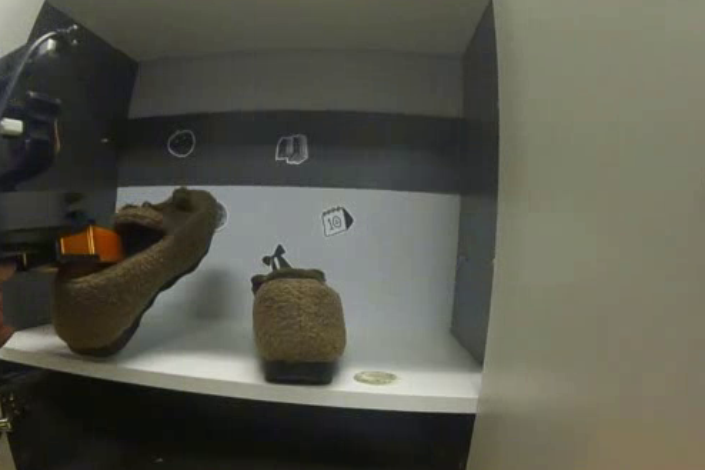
(1) Quick check: the shoe at column 297, row 316 wider than 10 cm? (yes/no)
Solution: No.
(2) What's the camera's distance to the shoe at column 297, row 316 in centimetres? Answer in a sentence.
Solution: The shoe at column 297, row 316 sits about 34.3 cm away.
